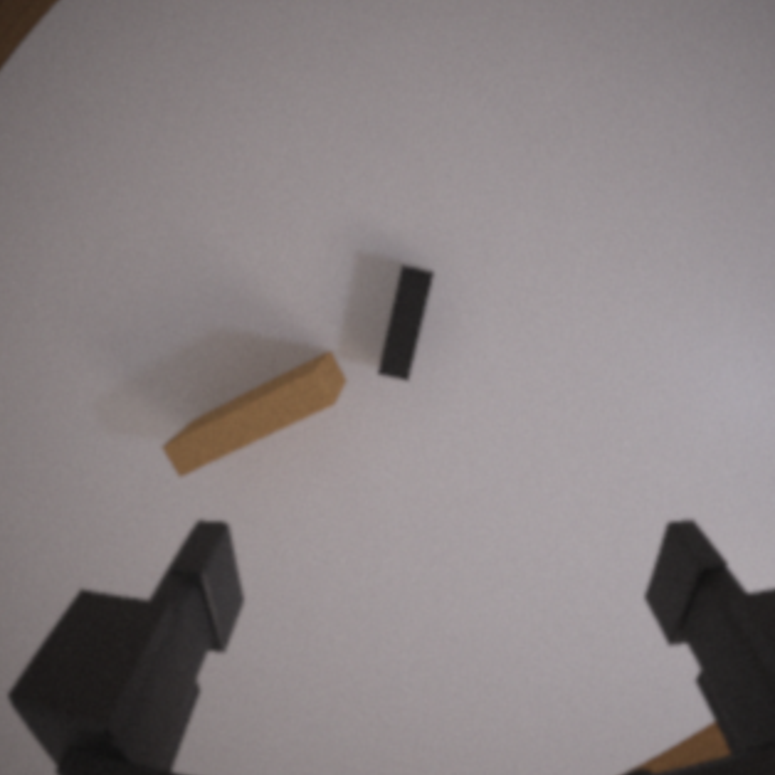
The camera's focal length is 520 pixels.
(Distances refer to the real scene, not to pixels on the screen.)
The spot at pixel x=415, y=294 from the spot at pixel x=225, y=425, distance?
0.14 meters

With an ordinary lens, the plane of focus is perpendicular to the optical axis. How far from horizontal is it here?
16°

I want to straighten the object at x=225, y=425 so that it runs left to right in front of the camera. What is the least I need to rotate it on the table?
26°

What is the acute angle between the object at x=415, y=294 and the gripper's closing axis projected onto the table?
78°

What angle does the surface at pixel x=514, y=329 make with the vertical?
90°

